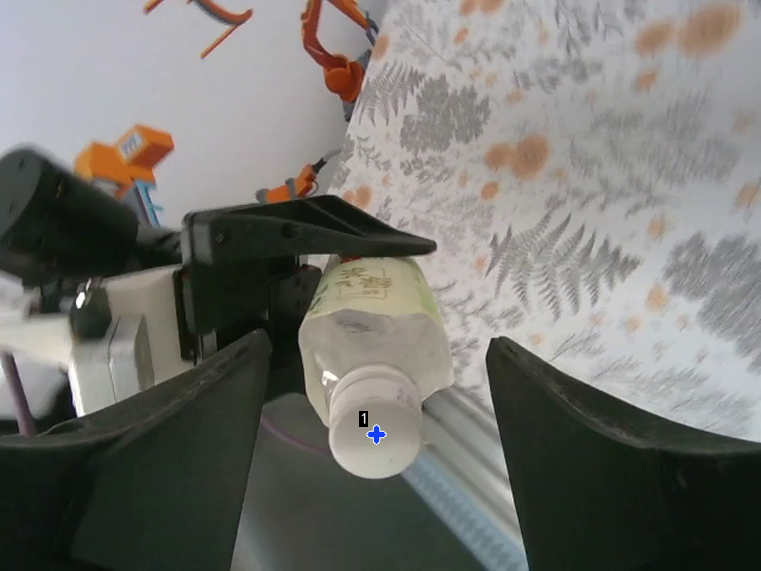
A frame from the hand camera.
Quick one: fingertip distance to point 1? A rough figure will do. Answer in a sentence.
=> Distance is 3 cm.
